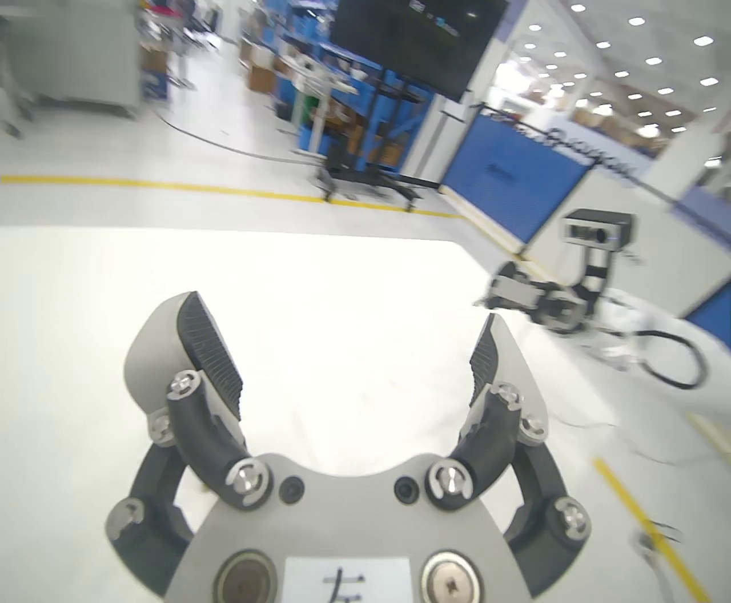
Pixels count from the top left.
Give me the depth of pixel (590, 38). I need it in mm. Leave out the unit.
3905
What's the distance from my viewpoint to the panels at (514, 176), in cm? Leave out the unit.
275.9
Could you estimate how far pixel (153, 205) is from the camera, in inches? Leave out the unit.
65.4
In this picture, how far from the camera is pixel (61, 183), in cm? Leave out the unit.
152.2
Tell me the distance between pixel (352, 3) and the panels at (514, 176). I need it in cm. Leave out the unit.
210.4
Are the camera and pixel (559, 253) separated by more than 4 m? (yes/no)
No.
